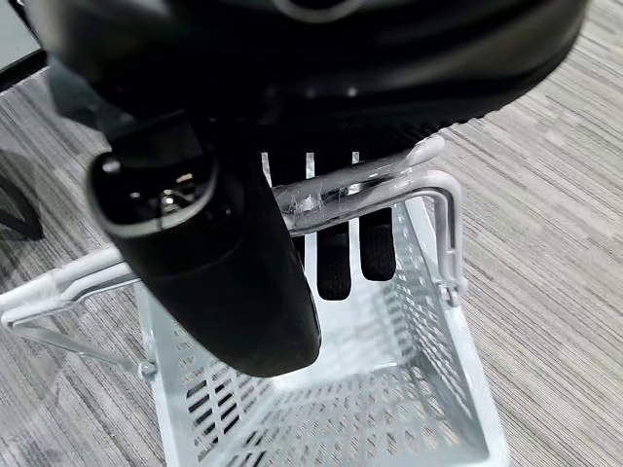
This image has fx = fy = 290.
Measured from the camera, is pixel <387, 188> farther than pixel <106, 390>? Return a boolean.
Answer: False
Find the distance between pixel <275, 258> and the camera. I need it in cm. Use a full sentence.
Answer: The scene depth at pixel <275, 258> is 6.5 cm.
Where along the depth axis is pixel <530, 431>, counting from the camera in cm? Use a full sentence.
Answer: Seen from the camera, pixel <530, 431> lies at a depth of 56.0 cm.
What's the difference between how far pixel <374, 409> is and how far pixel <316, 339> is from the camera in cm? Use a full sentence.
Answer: Relative to the camera, pixel <374, 409> is deeper than pixel <316, 339> by 26.7 cm.
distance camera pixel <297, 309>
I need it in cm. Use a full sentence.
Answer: The photo places pixel <297, 309> at a depth of 7.9 cm.
